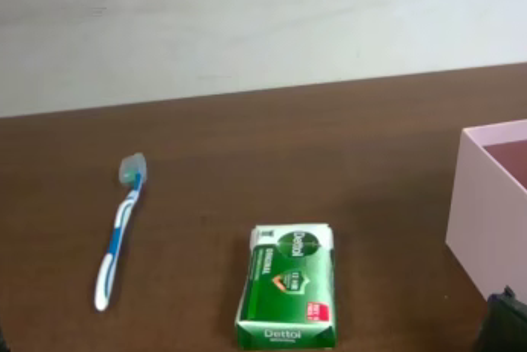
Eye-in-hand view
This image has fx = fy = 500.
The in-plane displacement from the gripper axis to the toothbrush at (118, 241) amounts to 9.7cm to the left and 15.6cm down.
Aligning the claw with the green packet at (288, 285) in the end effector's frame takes 2.6cm to the right and 12.8cm down.
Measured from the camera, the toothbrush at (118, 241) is 37.7cm away.
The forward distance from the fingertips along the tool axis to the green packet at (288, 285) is 15.7cm.
